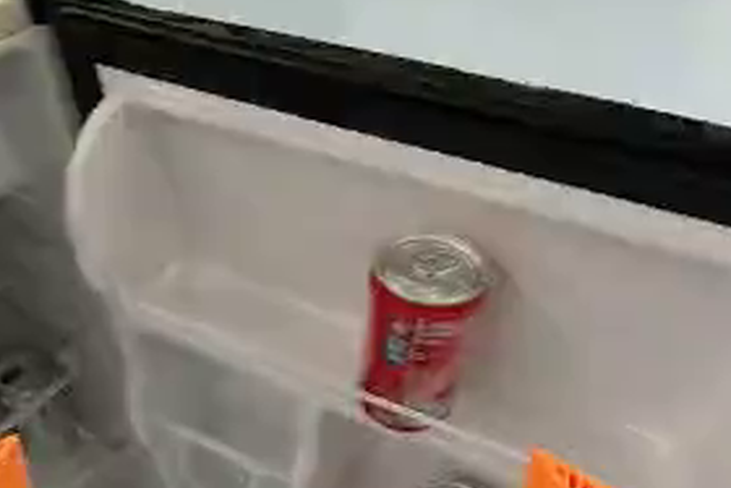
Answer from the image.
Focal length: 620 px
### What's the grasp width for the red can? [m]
0.048 m.

